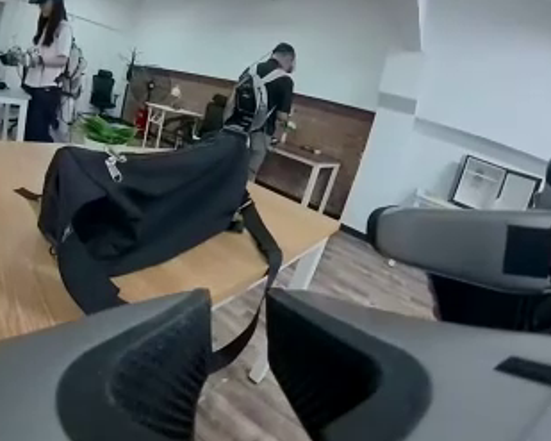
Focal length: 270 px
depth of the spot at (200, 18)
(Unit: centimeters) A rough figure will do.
approximately 353 centimeters
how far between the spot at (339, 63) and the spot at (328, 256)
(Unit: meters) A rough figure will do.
approximately 2.24 meters
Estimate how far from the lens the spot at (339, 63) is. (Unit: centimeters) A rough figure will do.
approximately 288 centimeters
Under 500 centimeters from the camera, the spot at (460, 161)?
yes
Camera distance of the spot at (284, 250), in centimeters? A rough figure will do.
approximately 60 centimeters
